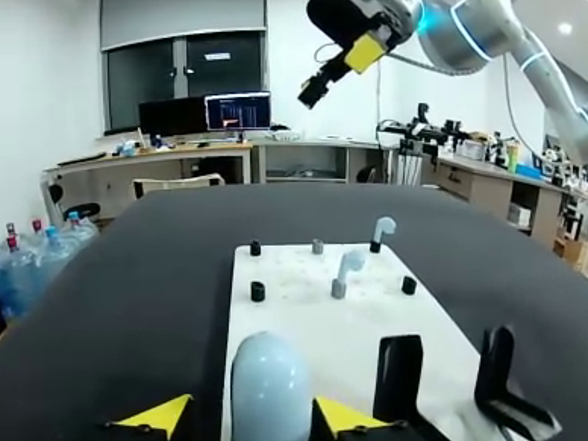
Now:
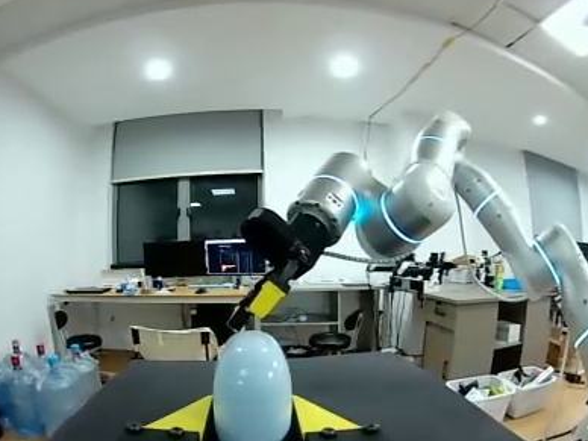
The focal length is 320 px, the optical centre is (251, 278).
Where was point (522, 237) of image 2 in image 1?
[569, 101]
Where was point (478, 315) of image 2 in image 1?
[492, 189]
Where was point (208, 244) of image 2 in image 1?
[208, 100]
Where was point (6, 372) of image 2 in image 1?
[3, 256]
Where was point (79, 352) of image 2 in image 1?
[78, 219]
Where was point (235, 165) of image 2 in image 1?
[236, 23]
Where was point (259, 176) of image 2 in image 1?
[262, 34]
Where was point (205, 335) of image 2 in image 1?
[214, 181]
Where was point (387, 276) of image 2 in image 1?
[397, 138]
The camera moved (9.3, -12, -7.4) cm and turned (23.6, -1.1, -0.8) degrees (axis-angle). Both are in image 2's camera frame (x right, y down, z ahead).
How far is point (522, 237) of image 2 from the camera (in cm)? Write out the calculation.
Match in image 1: (569, 101)
Lens distortion: too large to triangulate
Estimated depth ≈ 51.5 cm
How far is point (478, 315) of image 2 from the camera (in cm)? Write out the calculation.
Match in image 1: (492, 189)
Lens distortion: too large to triangulate
Estimated depth ≈ 153.4 cm
